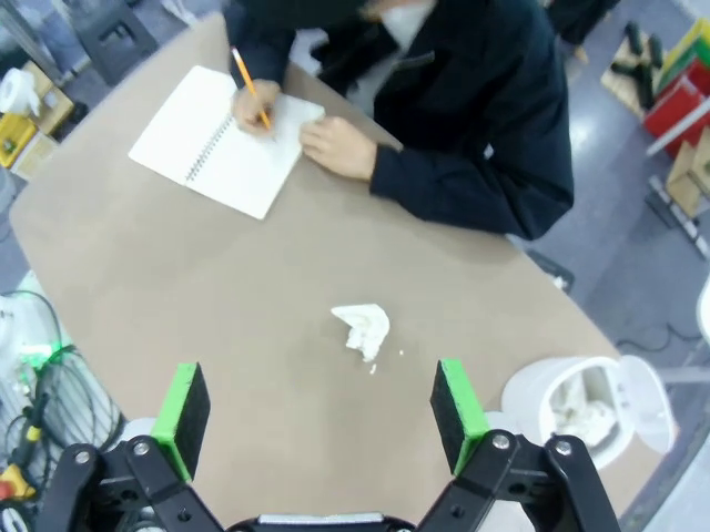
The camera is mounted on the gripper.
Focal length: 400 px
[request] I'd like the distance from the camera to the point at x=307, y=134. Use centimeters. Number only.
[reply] 54.4
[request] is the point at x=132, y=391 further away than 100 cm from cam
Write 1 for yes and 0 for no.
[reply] 0
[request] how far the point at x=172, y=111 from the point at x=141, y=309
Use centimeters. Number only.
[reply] 34.5
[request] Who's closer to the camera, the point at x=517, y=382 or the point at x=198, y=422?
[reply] point at x=198, y=422
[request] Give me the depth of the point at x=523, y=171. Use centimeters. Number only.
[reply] 48.1
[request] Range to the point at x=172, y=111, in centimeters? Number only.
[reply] 61.5
